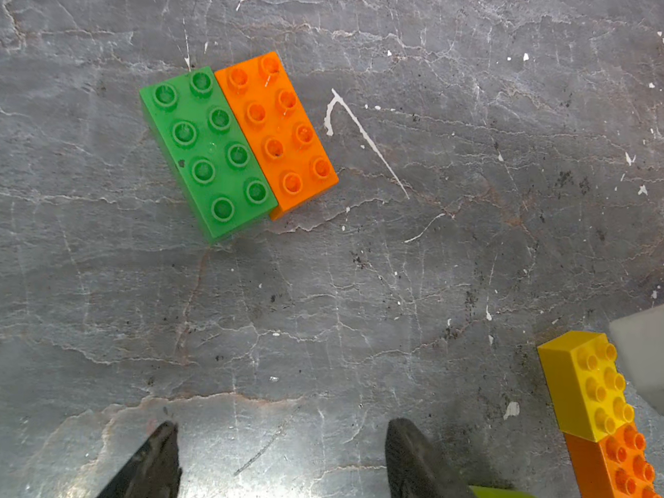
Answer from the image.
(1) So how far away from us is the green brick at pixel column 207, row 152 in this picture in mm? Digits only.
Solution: 135
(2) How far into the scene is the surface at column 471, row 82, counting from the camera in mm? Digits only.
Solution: 232
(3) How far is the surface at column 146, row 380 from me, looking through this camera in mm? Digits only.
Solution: 131
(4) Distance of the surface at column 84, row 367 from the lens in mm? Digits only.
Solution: 122
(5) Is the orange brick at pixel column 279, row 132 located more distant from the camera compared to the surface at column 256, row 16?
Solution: No.
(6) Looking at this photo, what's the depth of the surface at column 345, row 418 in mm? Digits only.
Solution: 166
